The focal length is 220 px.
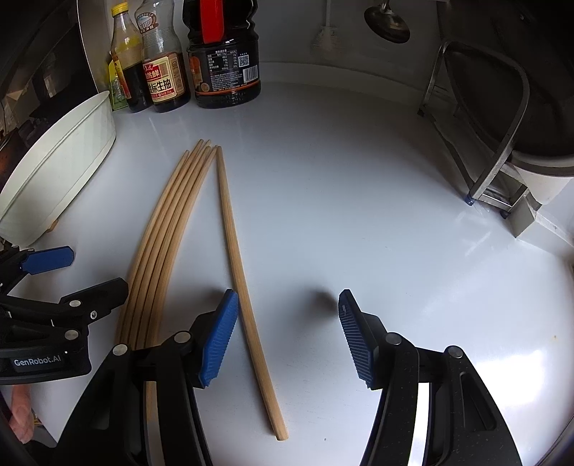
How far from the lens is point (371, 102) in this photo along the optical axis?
285mm

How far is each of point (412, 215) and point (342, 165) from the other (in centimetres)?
7.9

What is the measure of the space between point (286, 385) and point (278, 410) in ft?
0.05

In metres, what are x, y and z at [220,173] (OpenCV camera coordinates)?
(-0.059, -0.062, 0.180)

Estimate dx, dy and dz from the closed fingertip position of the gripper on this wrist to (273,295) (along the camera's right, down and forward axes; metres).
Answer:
(-0.010, -0.006, 0.000)

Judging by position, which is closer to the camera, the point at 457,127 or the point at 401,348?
the point at 401,348

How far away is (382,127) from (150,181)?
0.28 m

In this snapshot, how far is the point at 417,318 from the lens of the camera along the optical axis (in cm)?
12.0

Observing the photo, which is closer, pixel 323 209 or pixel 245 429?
pixel 245 429

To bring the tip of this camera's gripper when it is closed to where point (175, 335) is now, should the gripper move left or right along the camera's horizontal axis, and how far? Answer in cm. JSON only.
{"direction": "left", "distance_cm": 4.6}

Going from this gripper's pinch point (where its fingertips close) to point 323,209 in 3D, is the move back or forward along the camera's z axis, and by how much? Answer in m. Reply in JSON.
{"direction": "forward", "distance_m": 0.034}

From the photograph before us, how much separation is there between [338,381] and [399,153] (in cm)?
23.0

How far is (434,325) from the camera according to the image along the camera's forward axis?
0.12 metres

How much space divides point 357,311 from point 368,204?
0.334 ft

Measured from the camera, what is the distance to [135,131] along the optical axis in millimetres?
247

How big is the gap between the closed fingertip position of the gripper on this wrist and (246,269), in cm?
3.5

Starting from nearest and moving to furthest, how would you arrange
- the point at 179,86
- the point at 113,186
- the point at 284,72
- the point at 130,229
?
the point at 130,229 < the point at 113,186 < the point at 179,86 < the point at 284,72

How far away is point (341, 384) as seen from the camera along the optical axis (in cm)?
10.2

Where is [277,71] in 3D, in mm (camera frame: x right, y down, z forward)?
(-20, -304, 302)

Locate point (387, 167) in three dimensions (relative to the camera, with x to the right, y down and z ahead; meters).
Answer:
(0.098, -0.076, 0.194)

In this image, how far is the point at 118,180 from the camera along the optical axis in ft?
0.61

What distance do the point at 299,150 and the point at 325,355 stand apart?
0.18m

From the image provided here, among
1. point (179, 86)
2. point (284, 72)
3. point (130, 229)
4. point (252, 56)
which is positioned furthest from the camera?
point (284, 72)

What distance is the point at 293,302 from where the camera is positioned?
127mm

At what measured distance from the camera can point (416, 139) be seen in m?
0.23

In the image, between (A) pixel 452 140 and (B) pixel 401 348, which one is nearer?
(B) pixel 401 348

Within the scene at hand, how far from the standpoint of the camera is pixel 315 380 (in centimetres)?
10.4
